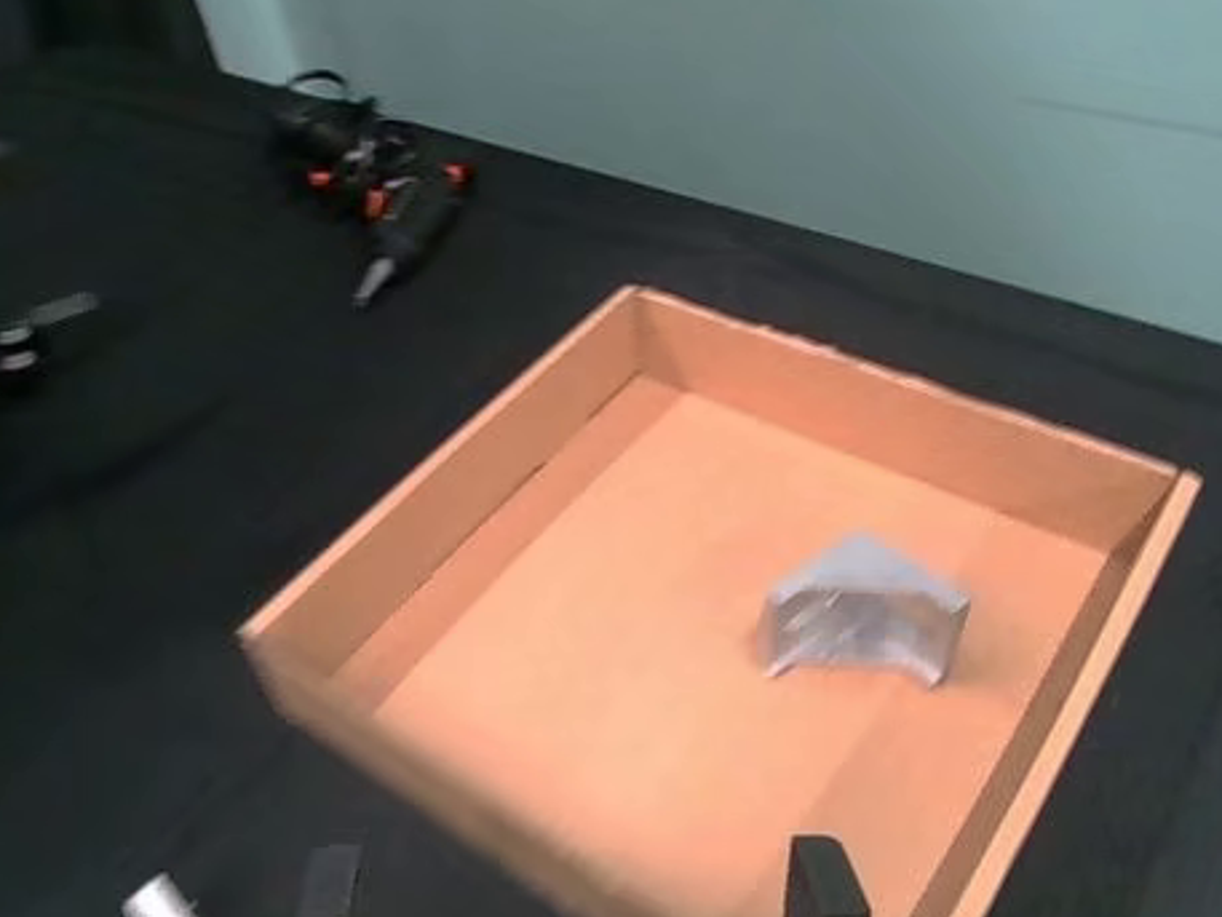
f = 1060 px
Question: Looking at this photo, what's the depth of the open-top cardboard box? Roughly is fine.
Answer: about 34 centimeters

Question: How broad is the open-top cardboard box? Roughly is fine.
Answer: about 20 centimeters

